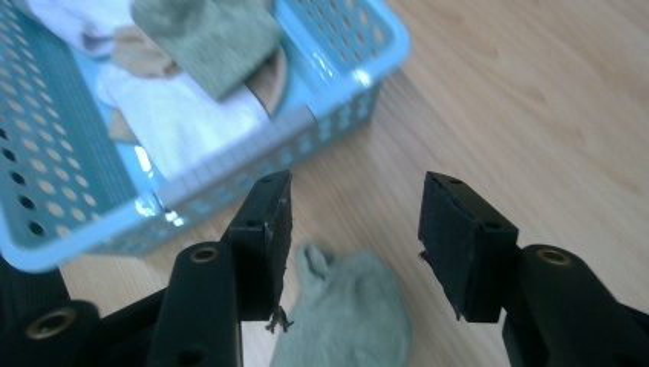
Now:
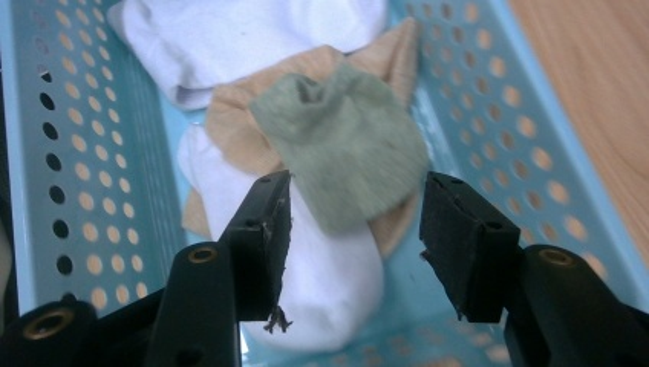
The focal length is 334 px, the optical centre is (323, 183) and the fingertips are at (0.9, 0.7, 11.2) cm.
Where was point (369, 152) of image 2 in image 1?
[230, 28]
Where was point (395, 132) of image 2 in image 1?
[250, 15]
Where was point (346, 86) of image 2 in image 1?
out of view
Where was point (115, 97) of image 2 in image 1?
[37, 70]
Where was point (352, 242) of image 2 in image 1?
[238, 102]
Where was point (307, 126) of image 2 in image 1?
[177, 17]
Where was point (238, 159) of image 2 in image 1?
[140, 70]
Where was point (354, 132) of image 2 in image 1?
[217, 19]
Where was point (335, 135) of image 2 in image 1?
[204, 24]
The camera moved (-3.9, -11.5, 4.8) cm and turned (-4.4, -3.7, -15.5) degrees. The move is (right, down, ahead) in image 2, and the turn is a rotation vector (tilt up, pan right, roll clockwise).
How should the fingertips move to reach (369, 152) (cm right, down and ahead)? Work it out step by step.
Match in image 1: (230, 28)
Lens distortion: small
Corrected for the turn = (230, 28) rotated by (4.4, 3.7, 15.5) degrees = (299, -19)
Disparity in y = -19 - 152 = -171 px
Pixels from centre = -19 - 183 = -202 px
Depth = (focal length * move down - pixels from centre * move ahead) / disparity = (334 * (-11.5) - (-202) * 4.8) / (-171) = (-3841 - (-969.6)) / (-171) = -2871.4 / (-171) = 16.8 cm
Right of the camera = (x - centre x) * depth / focal length = (369 - 323) * 16.8 / 334 = 2.3 cm
Down from the camera = (y - centre y) * depth / focal length = (152 - 183) * 16.8 / 334 = -1.6 cm
Offset = (right, down, depth) - fingertips = (2.3, -1.6, 16.8) - (0.9, 0.7, 11.2) = (1.4, -2.3, 5.6) cm
Would closing now pinch that exact spot? no
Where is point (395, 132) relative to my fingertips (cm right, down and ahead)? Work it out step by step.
Match in image 1: (250, 15)
Lens distortion: small
Corrected for the turn = (250, 15) rotated by (4.4, 3.7, 15.5) degrees = (322, -28)
Disparity in y = -28 - 132 = -160 px
Pixels from centre = -28 - 183 = -211 px
Depth = (focal length * move down - pixels from centre * move ahead) / disparity = (334 * (-11.5) - (-211) * 4.8) / (-160) = (-3841 - (-1012.8)) / (-160) = -2828.2 / (-160) = 17.7 cm
Right of the camera = (x - centre x) * depth / focal length = (395 - 323) * 17.7 / 334 = 3.8 cm
Down from the camera = (y - centre y) * depth / focal length = (132 - 183) * 17.7 / 334 = -2.7 cm
Offset = (right, down, depth) - fingertips = (3.8, -2.7, 17.7) - (0.9, 0.7, 11.2) = (2.9, -3.4, 6.5) cm
Would closing now pinch that exact spot? no
